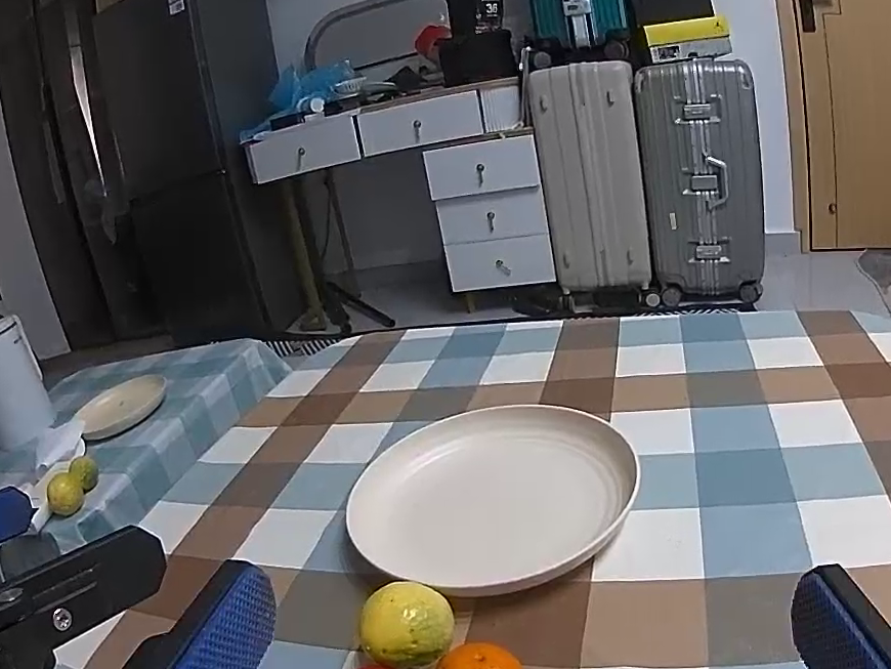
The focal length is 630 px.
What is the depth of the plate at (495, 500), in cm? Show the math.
Physical size ≈ 19.5 cm
Edges: (346, 510), (636, 491)
Size in pixels = √((636 - 346)² + (510 - 491)²) = 291 px
Distance from the camera = focal length × physical size / size in pixels = 630 × 19.5 / 291 = 42.2 cm
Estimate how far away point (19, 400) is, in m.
0.880
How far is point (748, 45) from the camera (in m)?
1.911
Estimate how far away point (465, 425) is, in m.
0.495
